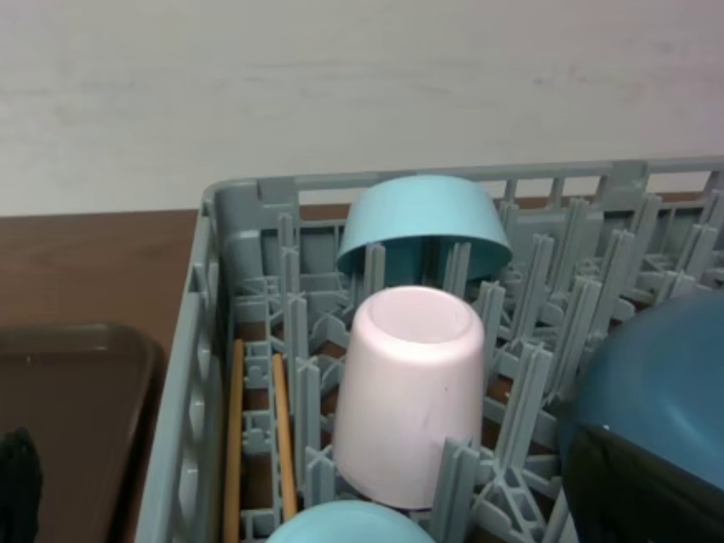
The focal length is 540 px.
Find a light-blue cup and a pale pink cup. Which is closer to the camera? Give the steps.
Light-blue cup: pixel (347, 538), depth ≈ 14.1 cm
Pale pink cup: pixel (410, 396), depth ≈ 22.0 cm
Compare the depths: 14.1 < 22.0
Closer: light-blue cup
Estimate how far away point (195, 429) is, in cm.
23.0
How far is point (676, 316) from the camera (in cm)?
25.6
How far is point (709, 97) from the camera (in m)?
0.567
